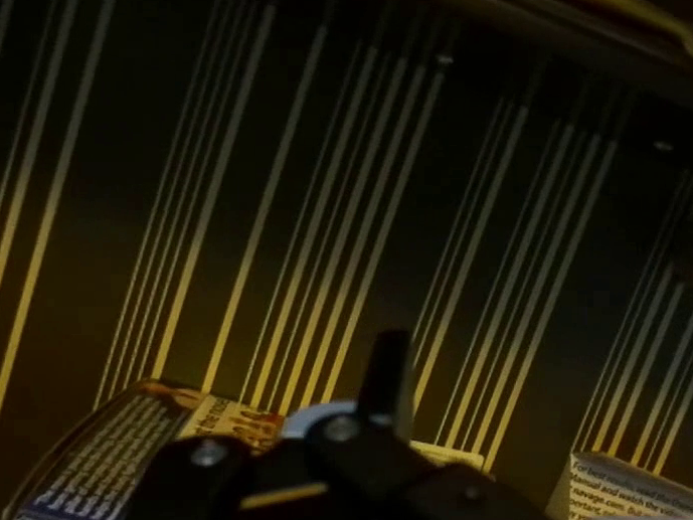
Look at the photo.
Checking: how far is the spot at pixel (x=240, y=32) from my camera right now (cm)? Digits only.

34.9

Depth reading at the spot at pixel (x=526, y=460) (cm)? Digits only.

37.9

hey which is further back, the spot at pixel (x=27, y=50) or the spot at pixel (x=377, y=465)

spot at pixel (x=27, y=50)

